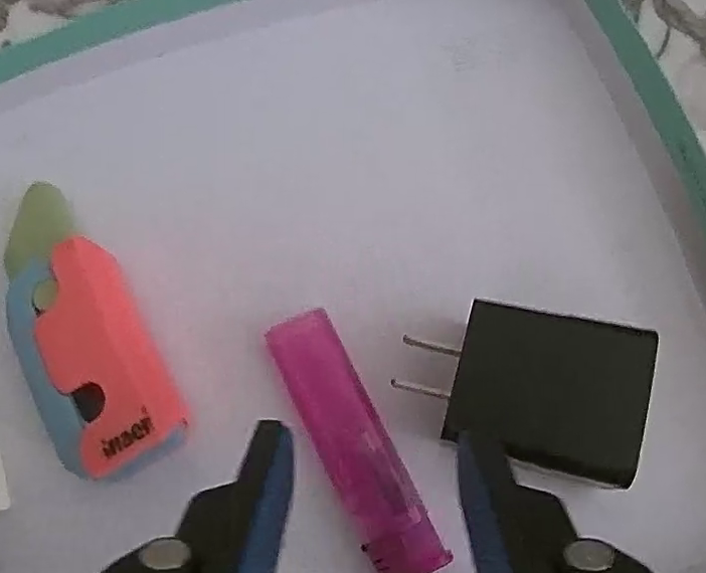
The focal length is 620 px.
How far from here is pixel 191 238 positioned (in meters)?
0.196

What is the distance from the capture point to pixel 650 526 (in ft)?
0.524

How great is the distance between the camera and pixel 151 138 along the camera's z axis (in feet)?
0.683

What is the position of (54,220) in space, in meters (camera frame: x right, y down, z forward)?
(-0.097, -0.021, 0.185)

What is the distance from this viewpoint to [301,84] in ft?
0.692

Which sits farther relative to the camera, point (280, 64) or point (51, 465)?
point (280, 64)

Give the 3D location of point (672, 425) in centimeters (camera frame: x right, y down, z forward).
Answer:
(9.7, 4.3, 16.8)

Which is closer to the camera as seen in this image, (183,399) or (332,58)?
(183,399)

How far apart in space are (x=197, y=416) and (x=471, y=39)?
0.162m

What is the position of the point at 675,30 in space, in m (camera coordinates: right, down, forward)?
(0.133, -0.106, 0.215)

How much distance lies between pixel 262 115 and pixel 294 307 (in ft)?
0.231

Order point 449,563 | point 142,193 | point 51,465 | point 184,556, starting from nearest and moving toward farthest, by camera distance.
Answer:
point 184,556 → point 449,563 → point 51,465 → point 142,193

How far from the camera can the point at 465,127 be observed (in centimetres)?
20.2

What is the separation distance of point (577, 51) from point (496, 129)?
0.051 metres

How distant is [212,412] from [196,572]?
10.5 centimetres

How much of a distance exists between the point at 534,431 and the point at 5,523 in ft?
0.548

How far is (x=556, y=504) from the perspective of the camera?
8.9 centimetres

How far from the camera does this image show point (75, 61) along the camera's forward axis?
0.209 metres

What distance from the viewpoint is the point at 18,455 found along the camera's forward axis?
177 mm

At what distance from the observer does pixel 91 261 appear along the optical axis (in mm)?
174

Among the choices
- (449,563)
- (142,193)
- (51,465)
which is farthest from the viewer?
(142,193)

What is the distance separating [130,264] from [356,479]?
10.0cm
